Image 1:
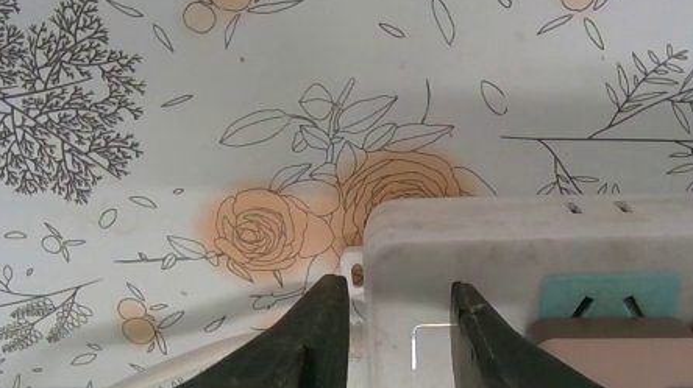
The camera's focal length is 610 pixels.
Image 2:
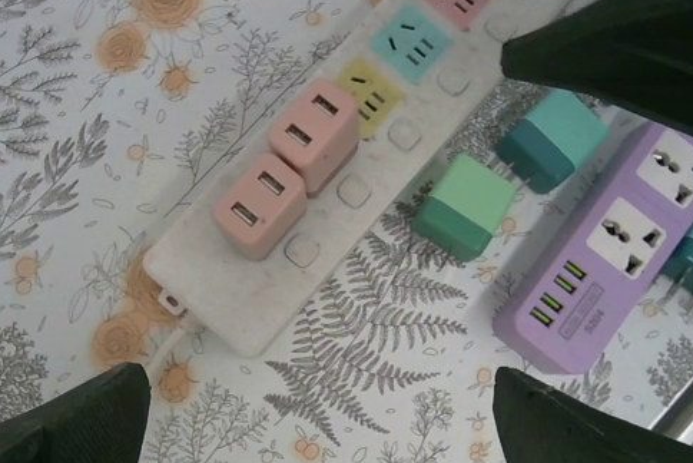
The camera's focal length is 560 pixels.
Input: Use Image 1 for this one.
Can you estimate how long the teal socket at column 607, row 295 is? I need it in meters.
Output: 0.03
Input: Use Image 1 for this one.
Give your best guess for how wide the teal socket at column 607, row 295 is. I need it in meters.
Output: 0.01
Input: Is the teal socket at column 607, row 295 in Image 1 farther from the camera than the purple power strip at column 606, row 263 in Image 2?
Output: Nope.
